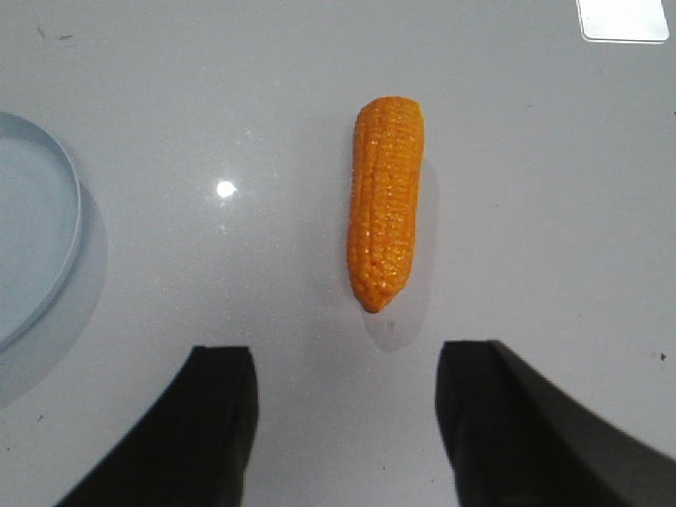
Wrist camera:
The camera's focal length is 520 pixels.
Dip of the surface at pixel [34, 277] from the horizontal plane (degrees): 0 degrees
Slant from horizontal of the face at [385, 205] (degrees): 5 degrees
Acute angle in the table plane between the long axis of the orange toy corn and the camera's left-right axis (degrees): 86 degrees
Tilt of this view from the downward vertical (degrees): 23 degrees
